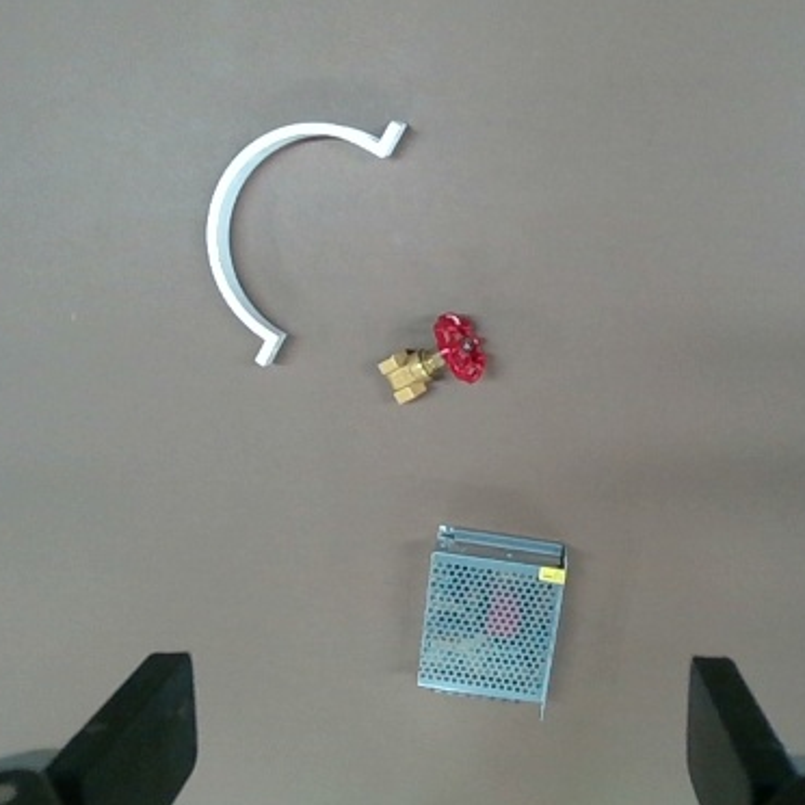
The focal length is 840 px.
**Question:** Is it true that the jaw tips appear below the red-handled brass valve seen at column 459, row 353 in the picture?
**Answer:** yes

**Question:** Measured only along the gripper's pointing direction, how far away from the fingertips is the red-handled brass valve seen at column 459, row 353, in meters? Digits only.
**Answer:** 0.418

